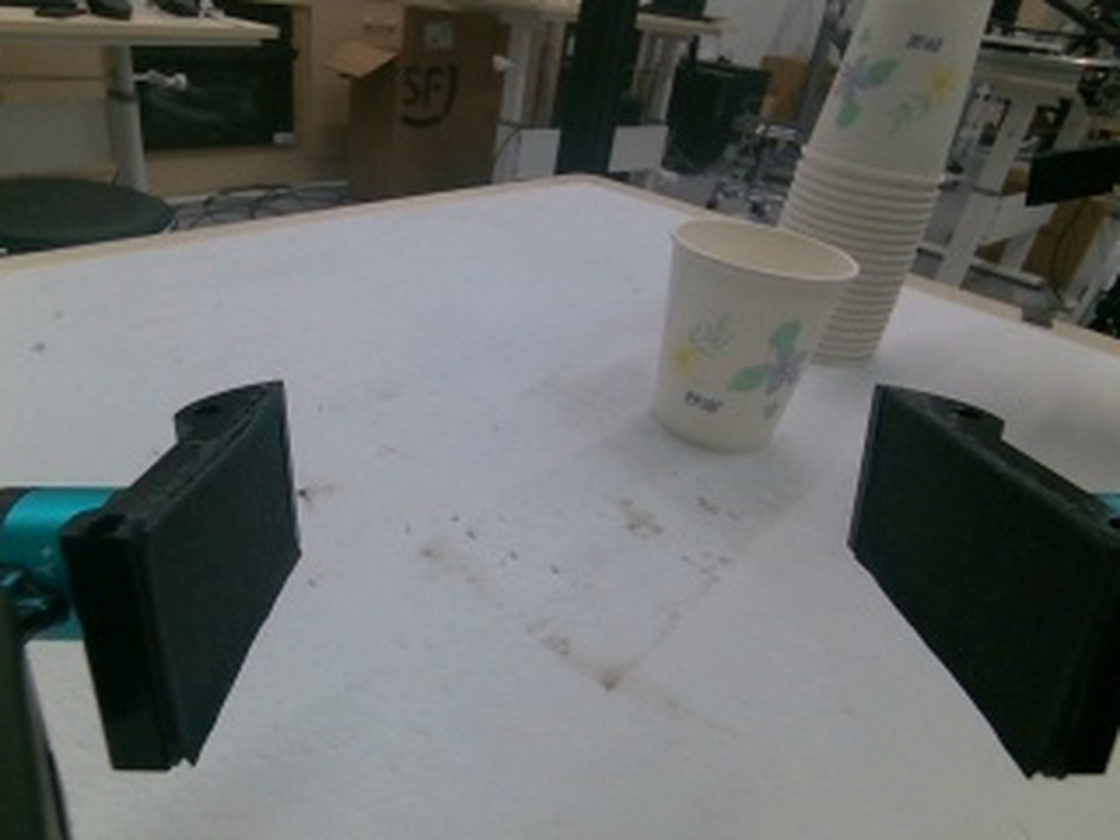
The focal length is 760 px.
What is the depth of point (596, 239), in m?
0.563
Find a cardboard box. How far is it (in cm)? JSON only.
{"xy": [418, 61], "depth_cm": 241.4}
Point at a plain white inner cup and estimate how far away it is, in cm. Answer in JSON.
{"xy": [726, 236], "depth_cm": 32.9}
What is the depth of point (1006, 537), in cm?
7.7
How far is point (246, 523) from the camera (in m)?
0.087
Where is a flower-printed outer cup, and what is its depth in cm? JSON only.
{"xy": [757, 281], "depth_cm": 27.2}
